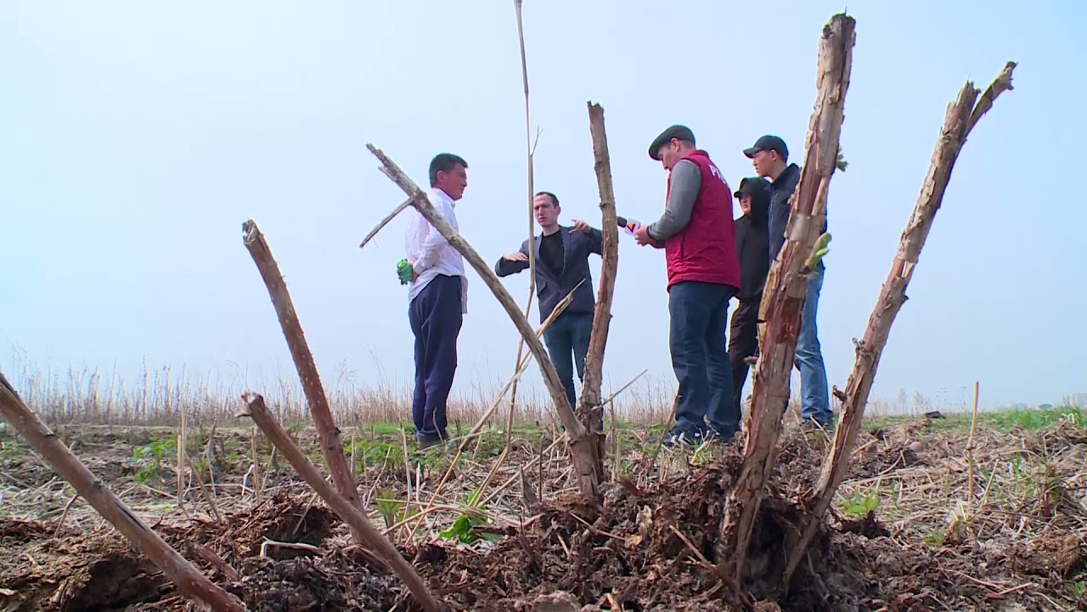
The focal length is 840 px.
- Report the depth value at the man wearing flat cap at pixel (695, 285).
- Roughly 14.9 feet from the viewpoint.
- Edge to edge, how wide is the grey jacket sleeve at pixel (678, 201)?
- Best guess: 0.4 feet.
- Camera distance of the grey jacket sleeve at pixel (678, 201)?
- Looks like 14.6 feet.
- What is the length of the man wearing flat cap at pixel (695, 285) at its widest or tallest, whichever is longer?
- 5.5 feet or so.
